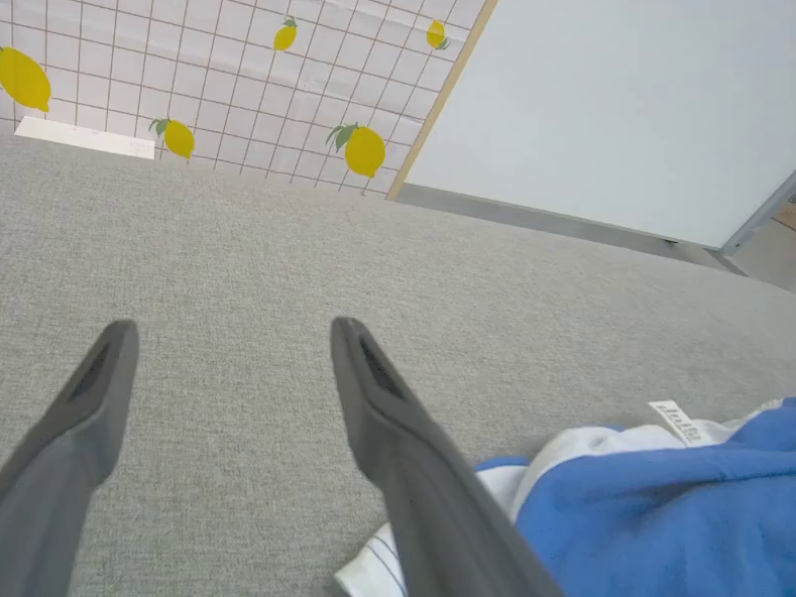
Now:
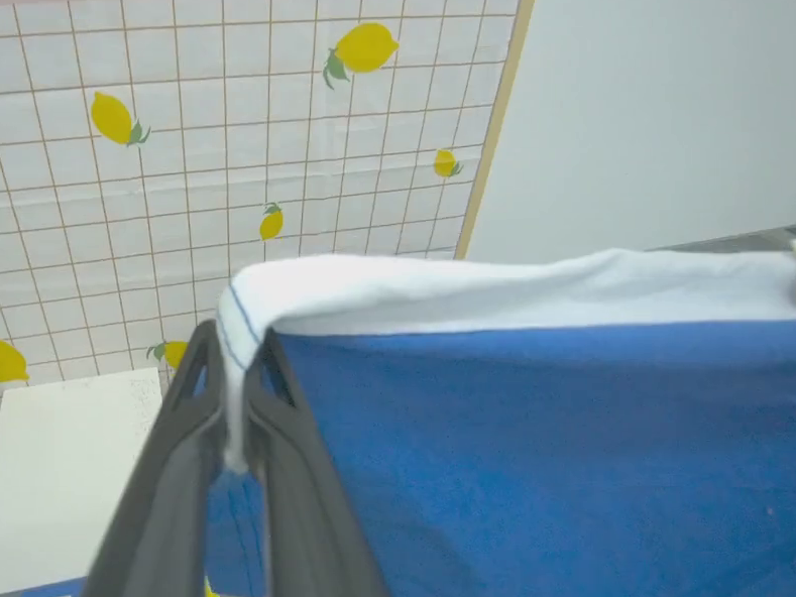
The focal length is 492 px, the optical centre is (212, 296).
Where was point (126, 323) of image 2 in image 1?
[142, 87]
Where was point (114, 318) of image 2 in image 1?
[134, 78]
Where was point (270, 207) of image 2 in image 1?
[289, 20]
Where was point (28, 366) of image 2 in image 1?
[51, 99]
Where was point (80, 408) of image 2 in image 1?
[84, 145]
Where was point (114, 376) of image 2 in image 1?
[117, 137]
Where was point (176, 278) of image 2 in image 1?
[194, 59]
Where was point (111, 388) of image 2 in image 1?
[112, 145]
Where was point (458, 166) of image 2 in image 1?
[446, 42]
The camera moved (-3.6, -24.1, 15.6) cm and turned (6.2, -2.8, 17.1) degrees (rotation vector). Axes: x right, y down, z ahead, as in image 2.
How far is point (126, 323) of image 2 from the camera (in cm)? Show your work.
Match in image 1: (142, 87)
Lens distortion: small
With the camera's turn undone = (142, 87) rotated by (-6.2, 2.8, -17.1) degrees = (120, 173)
Disparity in y = 173 - 323 = -150 px
Pixels from centre = 173 - 296 = -123 px
Depth = (focal length * move down - pixels from centre * move ahead) / disparity = (492 * (-24.1) - (-123) * 15.6) / (-150) = (-11857.2 - (-1918.8)) / (-150) = -9938.4 / (-150) = 66.3 cm
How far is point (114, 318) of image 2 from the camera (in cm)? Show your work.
Match in image 1: (134, 78)
Lens distortion: small
With the camera's turn undone = (134, 78) rotated by (-6.2, 2.8, -17.1) degrees = (111, 167)
Disparity in y = 167 - 318 = -151 px
Pixels from centre = 167 - 296 = -129 px
Depth = (focal length * move down - pixels from centre * move ahead) / disparity = (492 * (-24.1) - (-129) * 15.6) / (-151) = (-11857.2 - (-2012.4)) / (-151) = -9844.8 / (-151) = 65.2 cm
